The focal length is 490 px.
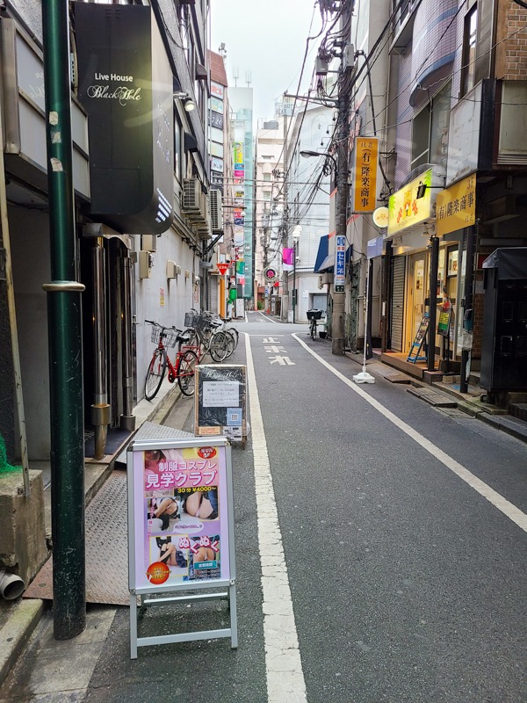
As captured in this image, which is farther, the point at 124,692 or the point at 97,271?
the point at 97,271

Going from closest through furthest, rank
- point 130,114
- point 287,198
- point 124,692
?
point 124,692 → point 130,114 → point 287,198

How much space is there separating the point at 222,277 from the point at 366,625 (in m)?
39.4

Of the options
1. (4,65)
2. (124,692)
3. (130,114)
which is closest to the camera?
(124,692)

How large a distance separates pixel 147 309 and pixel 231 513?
687cm

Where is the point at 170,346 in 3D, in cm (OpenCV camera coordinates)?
(-192, -10, 1021)

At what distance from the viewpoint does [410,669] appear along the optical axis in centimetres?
262

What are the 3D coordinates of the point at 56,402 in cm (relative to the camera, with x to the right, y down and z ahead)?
(-114, 28, 270)

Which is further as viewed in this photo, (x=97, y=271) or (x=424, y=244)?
(x=424, y=244)

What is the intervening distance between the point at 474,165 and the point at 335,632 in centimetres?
822

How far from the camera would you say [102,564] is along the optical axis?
3590mm

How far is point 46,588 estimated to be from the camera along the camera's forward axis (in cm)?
320

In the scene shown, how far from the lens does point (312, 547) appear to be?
3941mm

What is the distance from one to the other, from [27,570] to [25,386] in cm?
256

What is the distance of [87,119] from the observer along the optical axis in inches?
187

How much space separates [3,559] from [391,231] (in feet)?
42.3

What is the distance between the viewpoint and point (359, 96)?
19234 mm

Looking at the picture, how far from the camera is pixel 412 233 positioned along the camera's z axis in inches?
532

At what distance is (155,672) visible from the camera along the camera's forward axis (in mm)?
2600

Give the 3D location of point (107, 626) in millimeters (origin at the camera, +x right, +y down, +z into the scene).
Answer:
(-944, 1662, 2979)

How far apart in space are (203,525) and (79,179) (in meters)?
3.33

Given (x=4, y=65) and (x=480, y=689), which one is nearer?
(x=480, y=689)

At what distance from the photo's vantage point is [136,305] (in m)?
7.93
